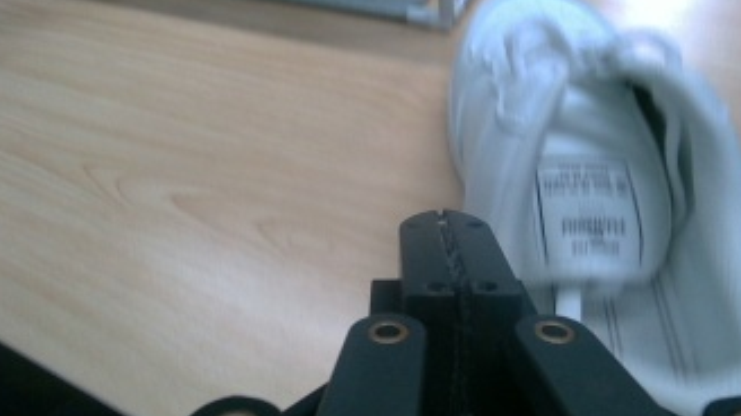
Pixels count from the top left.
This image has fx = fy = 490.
In the real world, how wide is the white tongue label?
1. 2 cm
2. 3 cm
3. 8 cm
4. 5 cm
2
How far is the white tongue label from me, looking through this camera?
1. 3 cm
2. 9 cm
3. 18 cm
4. 5 cm
3
how far between the white sneaker at [597, 150] and the white tongue label at [588, 197]
1. 2 cm
2. 1 cm
1
